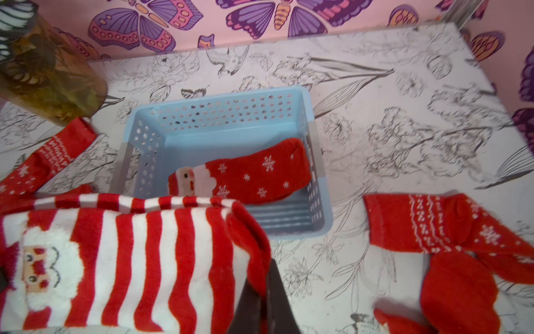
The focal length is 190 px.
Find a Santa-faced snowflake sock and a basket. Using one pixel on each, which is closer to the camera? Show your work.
Santa-faced snowflake sock: at (260, 177), depth ≈ 31.1 cm
Basket: at (193, 131), depth ≈ 37.5 cm
Comparison: 31.1 < 37.5
Closer: Santa-faced snowflake sock
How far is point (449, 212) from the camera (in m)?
0.274
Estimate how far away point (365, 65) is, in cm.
40.8
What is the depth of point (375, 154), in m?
0.331
